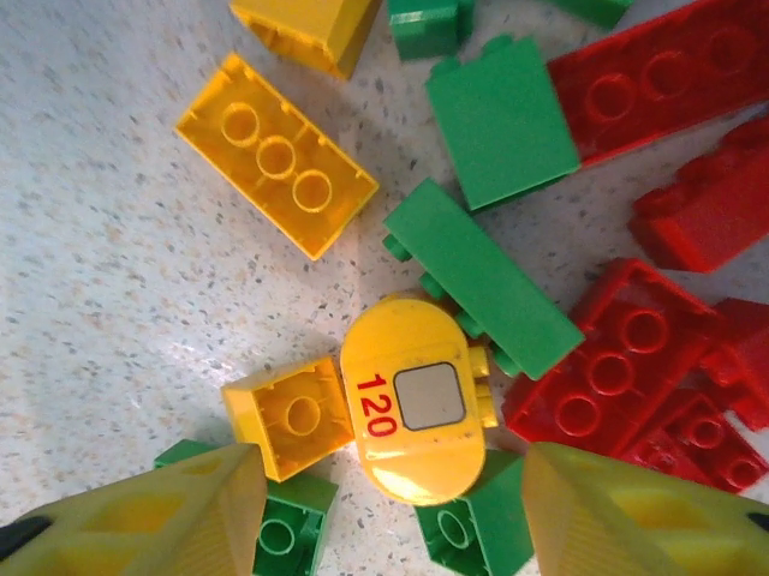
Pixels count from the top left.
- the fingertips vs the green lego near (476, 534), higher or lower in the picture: higher
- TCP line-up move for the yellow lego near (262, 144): 4.1 cm to the left, 4.9 cm up
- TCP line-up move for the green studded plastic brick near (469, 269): 2.2 cm to the right, 1.9 cm up
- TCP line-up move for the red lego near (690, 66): 8.3 cm to the right, 7.1 cm up
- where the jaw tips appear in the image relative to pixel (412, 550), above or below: above
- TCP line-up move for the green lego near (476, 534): 2.6 cm to the right, 5.5 cm down
